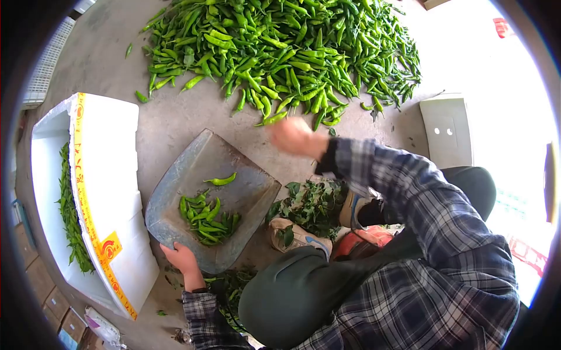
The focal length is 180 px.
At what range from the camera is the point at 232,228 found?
51.8 cm

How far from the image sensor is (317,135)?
33.6cm

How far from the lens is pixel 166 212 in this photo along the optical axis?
0.468m

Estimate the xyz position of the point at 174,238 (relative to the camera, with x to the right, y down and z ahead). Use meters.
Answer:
(-0.316, 0.161, 0.429)

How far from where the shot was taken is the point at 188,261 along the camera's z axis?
1.169 feet

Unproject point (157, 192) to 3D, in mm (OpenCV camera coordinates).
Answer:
(-329, 25, 383)

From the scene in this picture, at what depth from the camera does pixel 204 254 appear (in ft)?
1.564

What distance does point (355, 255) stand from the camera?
0.519m

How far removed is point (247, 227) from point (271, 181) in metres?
0.149

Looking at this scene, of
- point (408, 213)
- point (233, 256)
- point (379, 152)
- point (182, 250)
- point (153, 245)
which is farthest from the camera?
point (153, 245)

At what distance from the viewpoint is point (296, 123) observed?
364 mm

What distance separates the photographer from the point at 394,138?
0.574 metres

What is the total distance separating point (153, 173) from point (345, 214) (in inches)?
25.02

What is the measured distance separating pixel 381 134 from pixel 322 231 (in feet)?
1.317

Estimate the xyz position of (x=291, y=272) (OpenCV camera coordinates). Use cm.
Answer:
(0.9, 11.3, 20.6)

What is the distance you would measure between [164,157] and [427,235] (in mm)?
625

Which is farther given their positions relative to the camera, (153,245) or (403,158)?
(153,245)

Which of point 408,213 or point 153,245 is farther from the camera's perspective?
point 153,245

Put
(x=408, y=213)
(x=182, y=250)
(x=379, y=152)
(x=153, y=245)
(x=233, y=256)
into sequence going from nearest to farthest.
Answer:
(x=408, y=213) → (x=379, y=152) → (x=182, y=250) → (x=233, y=256) → (x=153, y=245)

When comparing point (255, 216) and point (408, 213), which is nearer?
point (408, 213)

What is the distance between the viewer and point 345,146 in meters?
0.301

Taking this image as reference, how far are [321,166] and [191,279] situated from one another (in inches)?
15.60

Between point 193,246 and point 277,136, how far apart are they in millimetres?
404
